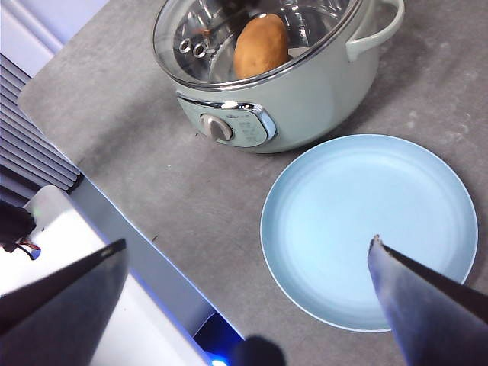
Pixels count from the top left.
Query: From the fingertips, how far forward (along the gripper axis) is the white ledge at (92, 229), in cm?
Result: 31.6 cm
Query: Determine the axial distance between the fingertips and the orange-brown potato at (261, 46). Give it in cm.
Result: 29.1 cm
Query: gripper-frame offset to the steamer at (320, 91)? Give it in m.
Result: 0.070 m right, then 0.033 m up, then 0.231 m forward
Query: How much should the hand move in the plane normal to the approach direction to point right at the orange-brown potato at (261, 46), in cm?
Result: 1.3 cm right, then 7.5 cm up
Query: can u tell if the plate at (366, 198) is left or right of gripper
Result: right
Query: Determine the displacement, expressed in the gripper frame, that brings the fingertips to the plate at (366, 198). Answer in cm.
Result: 12.3 cm right, then 7.5 cm down, then 21.6 cm forward
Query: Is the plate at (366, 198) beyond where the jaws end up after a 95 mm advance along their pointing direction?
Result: yes
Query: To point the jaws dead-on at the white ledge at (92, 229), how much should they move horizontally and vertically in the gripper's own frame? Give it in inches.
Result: 8.7 in left, then 6.6 in down
